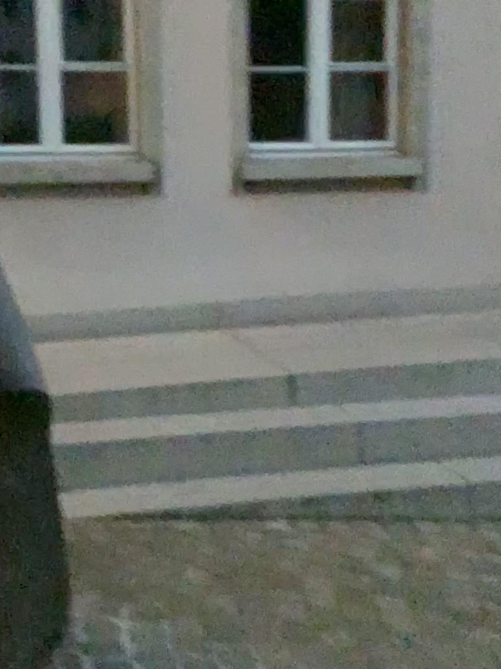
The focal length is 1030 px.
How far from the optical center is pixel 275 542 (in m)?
3.43

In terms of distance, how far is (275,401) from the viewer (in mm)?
4231

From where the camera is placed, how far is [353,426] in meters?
4.19

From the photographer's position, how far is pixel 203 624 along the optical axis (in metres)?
2.83

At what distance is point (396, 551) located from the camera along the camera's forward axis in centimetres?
344

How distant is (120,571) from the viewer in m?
3.09

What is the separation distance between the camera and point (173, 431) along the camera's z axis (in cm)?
392
